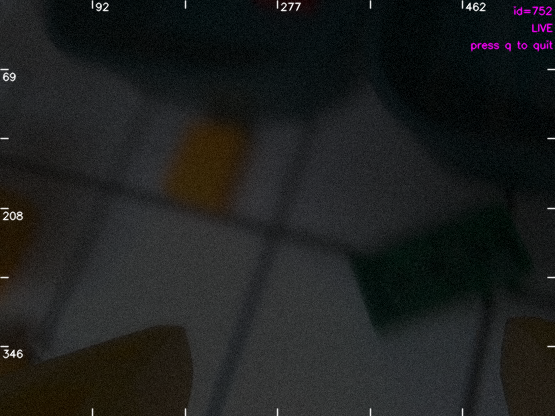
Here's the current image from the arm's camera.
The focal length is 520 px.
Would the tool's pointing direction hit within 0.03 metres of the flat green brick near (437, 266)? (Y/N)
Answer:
N
